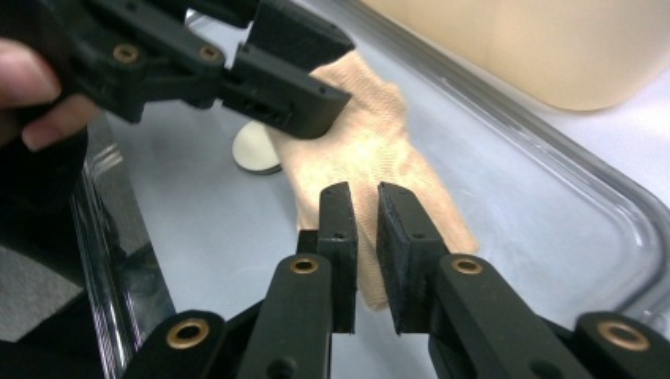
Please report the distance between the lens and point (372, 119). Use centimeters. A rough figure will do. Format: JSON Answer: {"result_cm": 11}
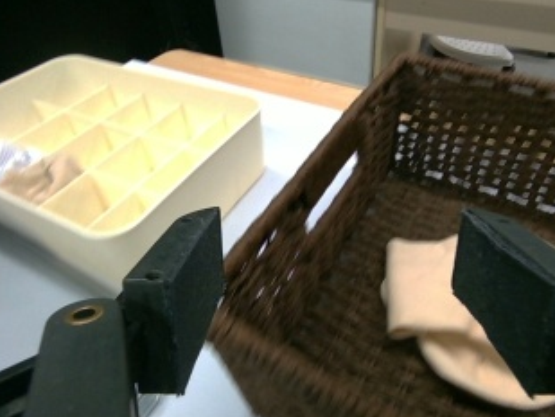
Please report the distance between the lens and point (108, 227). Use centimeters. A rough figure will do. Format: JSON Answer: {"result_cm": 32}
